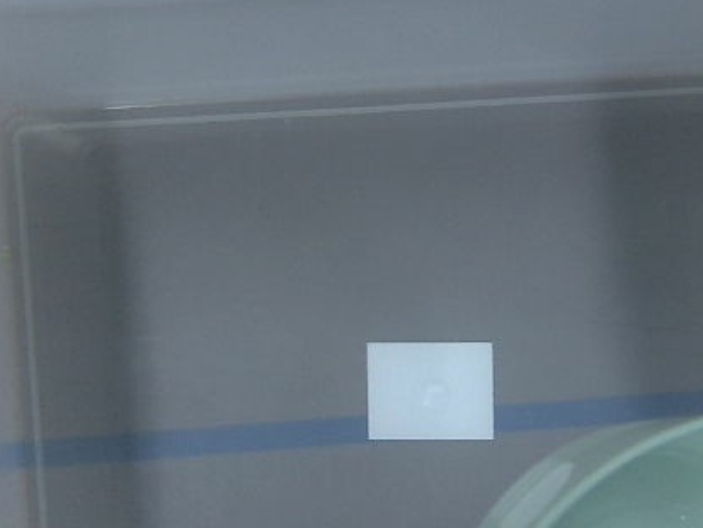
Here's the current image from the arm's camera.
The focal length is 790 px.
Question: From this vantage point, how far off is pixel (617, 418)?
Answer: 0.278 m

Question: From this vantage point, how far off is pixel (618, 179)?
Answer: 0.279 m

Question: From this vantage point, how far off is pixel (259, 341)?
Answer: 0.286 m

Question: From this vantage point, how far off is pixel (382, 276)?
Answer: 0.284 m

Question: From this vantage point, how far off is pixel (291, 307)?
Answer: 0.286 m

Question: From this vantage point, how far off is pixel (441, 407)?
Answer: 0.281 m

